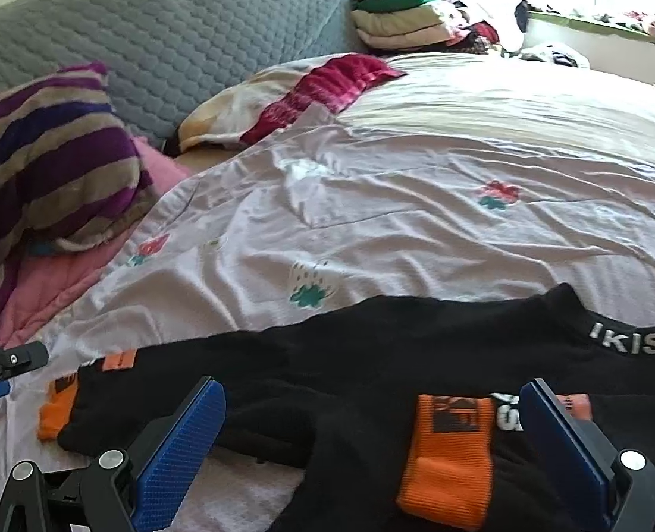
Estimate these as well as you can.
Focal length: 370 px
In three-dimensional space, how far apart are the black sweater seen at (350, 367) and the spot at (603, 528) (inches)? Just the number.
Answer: 8.8
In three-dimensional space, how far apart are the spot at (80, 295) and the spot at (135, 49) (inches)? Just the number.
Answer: 25.5
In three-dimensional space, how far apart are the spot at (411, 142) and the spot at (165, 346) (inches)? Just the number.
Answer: 19.0
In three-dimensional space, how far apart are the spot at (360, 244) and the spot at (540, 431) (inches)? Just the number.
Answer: 12.4
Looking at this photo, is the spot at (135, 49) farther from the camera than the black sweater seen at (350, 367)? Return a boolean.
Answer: true
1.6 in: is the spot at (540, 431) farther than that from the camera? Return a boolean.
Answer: true
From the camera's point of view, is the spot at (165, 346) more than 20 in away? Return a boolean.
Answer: false
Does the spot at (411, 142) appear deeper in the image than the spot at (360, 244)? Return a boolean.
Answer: true
